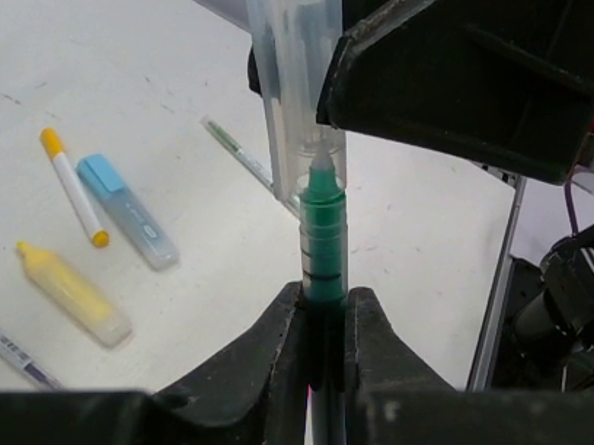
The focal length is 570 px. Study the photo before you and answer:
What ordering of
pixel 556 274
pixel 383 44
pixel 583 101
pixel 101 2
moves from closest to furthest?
1. pixel 383 44
2. pixel 583 101
3. pixel 556 274
4. pixel 101 2

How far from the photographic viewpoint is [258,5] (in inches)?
3.75

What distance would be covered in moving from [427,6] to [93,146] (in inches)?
18.34

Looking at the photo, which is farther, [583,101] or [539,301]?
[539,301]

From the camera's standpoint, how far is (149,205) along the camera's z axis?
49.6 centimetres

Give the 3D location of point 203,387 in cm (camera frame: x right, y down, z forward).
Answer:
(-1.3, 2.4, 8.3)

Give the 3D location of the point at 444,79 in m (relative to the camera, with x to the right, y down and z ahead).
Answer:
(0.029, -0.028, 0.110)

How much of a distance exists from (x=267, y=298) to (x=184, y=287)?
6.7cm

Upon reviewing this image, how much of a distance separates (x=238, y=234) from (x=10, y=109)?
222 mm

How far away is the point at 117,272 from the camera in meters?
0.448

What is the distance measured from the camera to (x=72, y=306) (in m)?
0.412

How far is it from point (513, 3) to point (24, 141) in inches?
18.47

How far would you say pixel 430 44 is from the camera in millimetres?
102

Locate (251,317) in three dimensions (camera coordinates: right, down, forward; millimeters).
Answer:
(-36, 76, 457)

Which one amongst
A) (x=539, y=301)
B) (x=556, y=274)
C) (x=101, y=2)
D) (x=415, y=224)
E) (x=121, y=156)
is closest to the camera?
(x=556, y=274)

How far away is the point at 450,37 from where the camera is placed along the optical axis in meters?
0.106

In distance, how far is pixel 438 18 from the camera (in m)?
0.101

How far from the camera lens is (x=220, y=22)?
2.299ft

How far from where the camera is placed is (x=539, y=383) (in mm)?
494

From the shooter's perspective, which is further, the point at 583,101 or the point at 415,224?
the point at 415,224

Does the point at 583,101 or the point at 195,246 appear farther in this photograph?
the point at 195,246

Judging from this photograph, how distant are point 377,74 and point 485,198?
0.593 metres

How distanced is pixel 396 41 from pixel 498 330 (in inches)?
18.59
